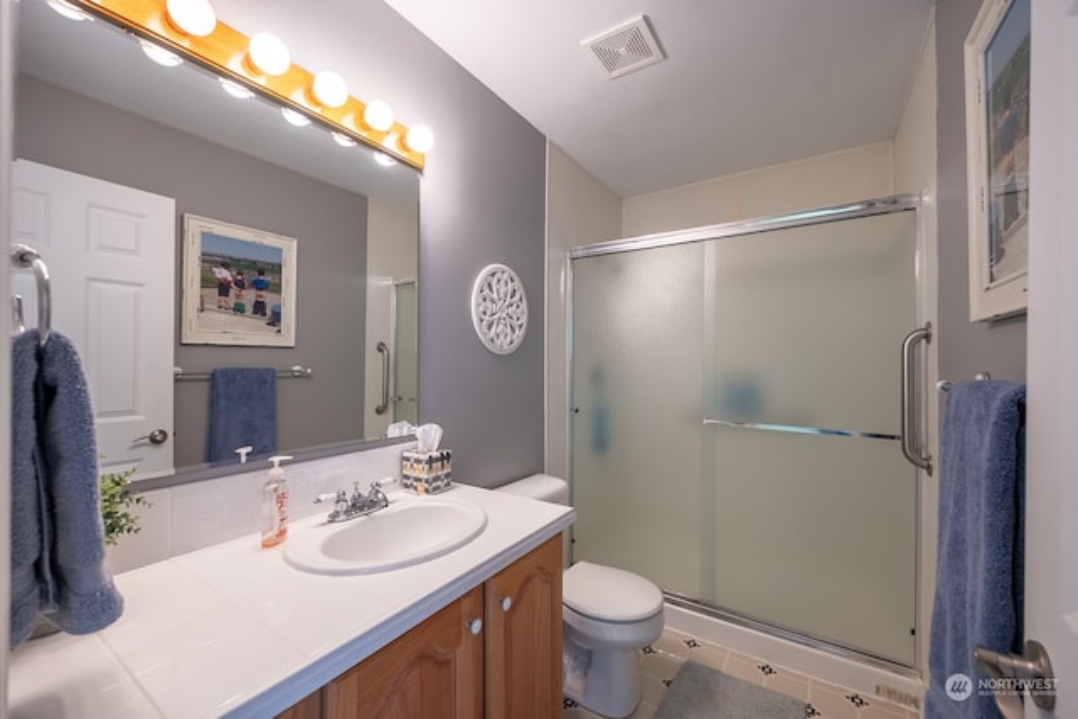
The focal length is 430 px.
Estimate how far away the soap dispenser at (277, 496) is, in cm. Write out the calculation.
Edges: (278, 455), (274, 547)
Physical size ≈ 21.8 cm
Apparent size = √((278 - 274)² + (547 - 455)²) = 92 px
Distance = focal length · physical size / apparent size = 430 · 21.8 / 92 = 101.9 cm
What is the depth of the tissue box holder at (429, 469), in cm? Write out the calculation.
Edges: (400, 471), (452, 471)
Physical size ≈ 16.7 cm
Apparent size = 452 - 400 = 52 px
Distance = focal length · physical size / apparent size = 430 · 16.7 / 52 = 138.1 cm
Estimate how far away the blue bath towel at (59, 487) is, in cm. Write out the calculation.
Edges: (67, 339), (66, 632)
Physical size ≈ 34.9 cm
Apparent size = √((67 - 66)² + (632 - 339)²) = 293 px
Distance = focal length · physical size / apparent size = 430 · 34.9 / 293 = 51.2 cm
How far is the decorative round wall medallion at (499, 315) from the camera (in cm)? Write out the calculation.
Edges: (493, 263), (505, 355)
Physical size ≈ 39.0 cm
Apparent size = √((505 - 493)² + (355 - 263)²) = 93 px
Distance = focal length · physical size / apparent size = 430 · 39.0 / 93 = 180.3 cm
